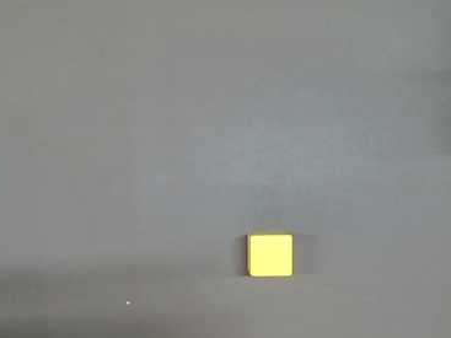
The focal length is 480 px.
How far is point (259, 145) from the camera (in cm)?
60.0
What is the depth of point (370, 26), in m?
0.586
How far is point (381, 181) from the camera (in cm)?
60.0
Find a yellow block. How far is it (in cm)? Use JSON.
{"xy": [269, 253], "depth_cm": 56.2}
